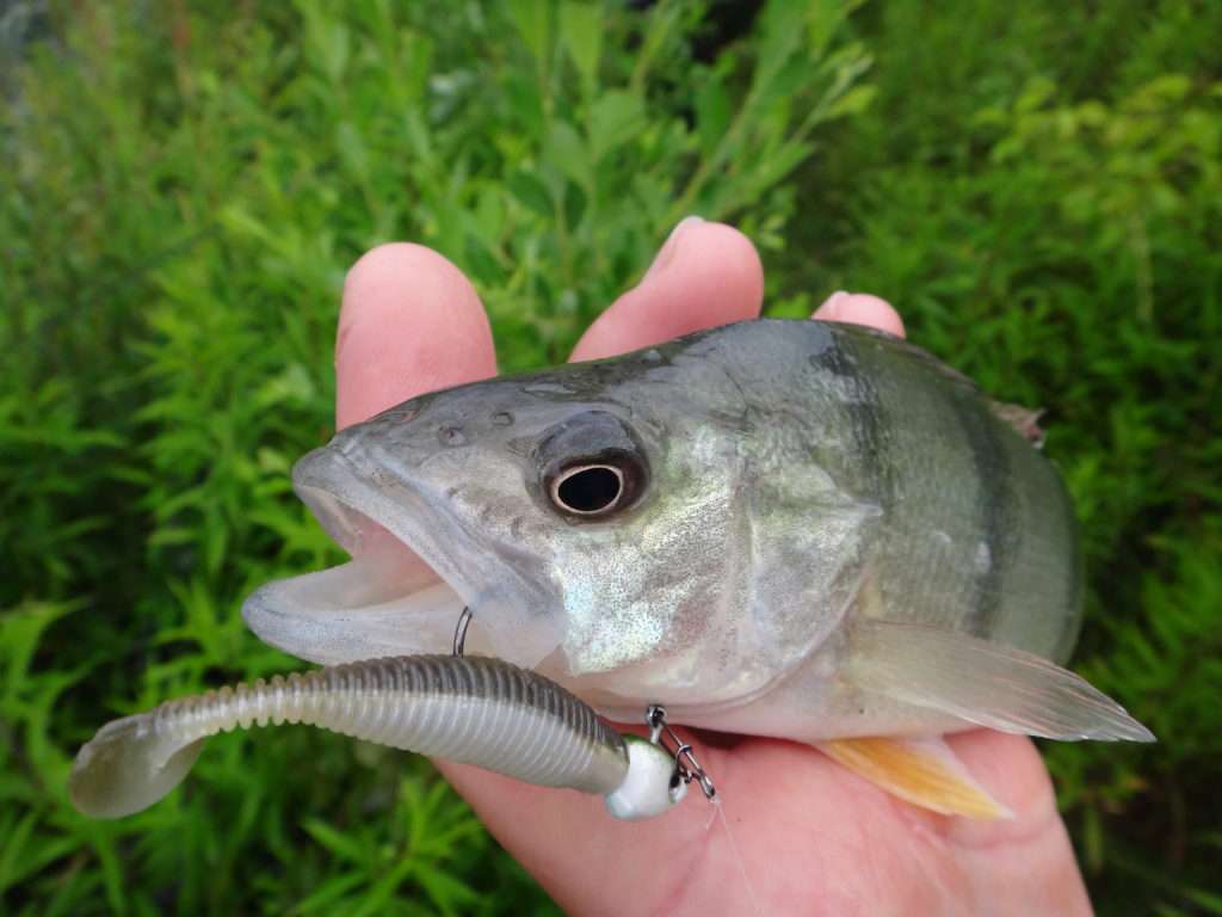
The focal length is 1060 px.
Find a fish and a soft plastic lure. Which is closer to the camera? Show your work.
Fish: at (718, 552), depth ≈ 16.0 cm
Soft plastic lure: at (393, 719), depth ≈ 12.5 cm
Compare the depths: 12.5 < 16.0
Closer: soft plastic lure
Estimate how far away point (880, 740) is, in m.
0.196
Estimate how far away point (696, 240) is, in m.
0.221
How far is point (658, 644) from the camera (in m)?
0.156
